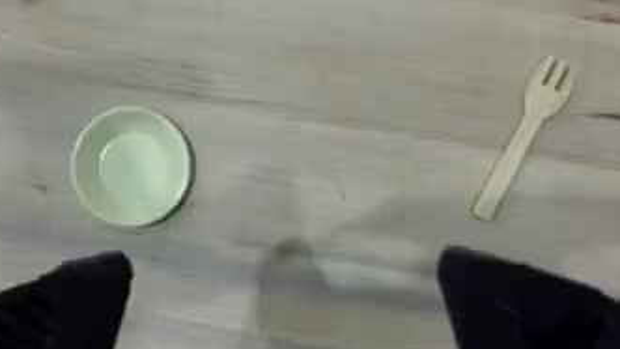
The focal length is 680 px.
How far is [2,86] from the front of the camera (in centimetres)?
46.0

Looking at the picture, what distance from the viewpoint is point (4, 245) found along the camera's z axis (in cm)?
45.1

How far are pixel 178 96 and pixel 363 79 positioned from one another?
12.3 centimetres

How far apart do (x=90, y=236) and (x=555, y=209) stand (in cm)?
30.4

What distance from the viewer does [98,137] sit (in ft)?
1.468

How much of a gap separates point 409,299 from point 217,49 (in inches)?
8.17

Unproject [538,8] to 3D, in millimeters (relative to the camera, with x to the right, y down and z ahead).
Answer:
(146, -106, 453)

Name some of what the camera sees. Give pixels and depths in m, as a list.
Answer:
- fork (523, 135): 0.443 m

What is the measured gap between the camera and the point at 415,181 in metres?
0.447

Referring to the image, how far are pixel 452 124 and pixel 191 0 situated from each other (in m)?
0.191

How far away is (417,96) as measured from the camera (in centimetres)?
45.1

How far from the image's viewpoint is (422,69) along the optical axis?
45.2cm

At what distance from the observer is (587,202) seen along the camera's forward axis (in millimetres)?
443

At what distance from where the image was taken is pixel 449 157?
1.468 ft

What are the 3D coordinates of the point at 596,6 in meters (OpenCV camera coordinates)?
(0.182, -0.107, 0.452)
